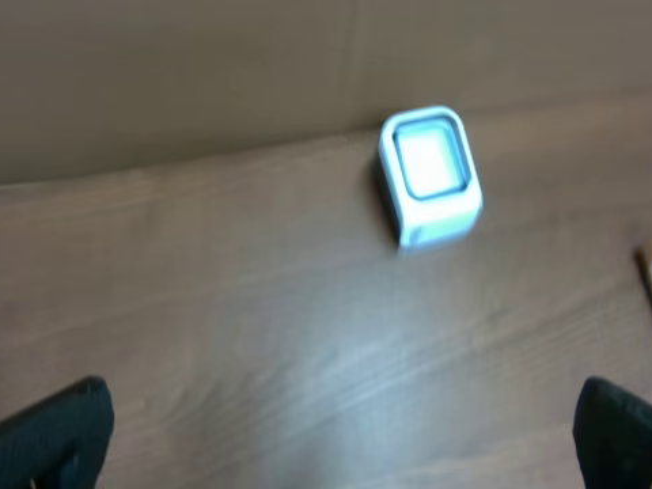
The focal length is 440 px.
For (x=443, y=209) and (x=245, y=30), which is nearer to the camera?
(x=245, y=30)

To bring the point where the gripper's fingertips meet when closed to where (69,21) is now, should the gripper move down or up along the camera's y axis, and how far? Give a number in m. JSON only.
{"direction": "up", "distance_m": 0.213}

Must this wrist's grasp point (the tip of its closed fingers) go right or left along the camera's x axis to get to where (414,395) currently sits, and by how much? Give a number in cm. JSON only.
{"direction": "right", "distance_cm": 8.5}

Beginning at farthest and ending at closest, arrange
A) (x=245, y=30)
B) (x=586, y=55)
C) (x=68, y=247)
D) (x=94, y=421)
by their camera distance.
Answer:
(x=586, y=55) → (x=68, y=247) → (x=245, y=30) → (x=94, y=421)

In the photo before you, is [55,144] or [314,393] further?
[55,144]

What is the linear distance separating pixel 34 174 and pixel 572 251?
62.0 cm

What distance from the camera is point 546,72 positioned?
0.534 meters

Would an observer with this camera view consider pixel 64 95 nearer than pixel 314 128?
Yes

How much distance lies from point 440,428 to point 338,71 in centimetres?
37.3

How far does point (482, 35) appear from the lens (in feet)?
1.502

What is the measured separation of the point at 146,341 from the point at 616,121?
640 mm

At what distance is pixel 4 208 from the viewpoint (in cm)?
48.4

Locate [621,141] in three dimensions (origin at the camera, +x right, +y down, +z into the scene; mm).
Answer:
(389, -135, 566)

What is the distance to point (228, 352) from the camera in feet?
1.426

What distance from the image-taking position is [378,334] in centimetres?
44.9

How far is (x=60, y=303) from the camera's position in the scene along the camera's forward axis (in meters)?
0.446

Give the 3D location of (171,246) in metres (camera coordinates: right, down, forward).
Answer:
(-0.165, 0.002, 0.476)

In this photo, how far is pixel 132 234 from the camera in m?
0.479

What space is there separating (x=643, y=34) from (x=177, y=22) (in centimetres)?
52.1

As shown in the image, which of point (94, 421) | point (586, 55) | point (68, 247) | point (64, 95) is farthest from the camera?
point (586, 55)

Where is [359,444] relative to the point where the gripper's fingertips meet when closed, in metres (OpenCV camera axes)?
(0.030, 0.152, 0.312)

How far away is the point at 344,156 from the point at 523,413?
13.33 inches

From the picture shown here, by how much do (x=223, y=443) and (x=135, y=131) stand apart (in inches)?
13.21

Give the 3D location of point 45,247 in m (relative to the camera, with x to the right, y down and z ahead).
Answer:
(-0.295, 0.004, 0.468)

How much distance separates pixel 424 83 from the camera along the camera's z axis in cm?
50.6

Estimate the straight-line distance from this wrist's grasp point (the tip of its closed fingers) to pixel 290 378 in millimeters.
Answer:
348

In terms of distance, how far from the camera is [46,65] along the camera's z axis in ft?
1.278
